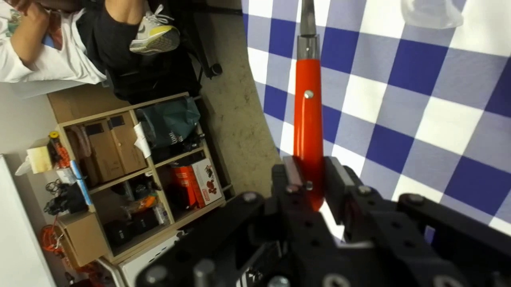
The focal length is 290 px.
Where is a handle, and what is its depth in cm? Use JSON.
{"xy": [307, 116], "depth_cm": 17.0}
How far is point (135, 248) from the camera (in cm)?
174.2
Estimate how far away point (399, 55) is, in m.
0.277
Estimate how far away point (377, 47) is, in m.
0.289
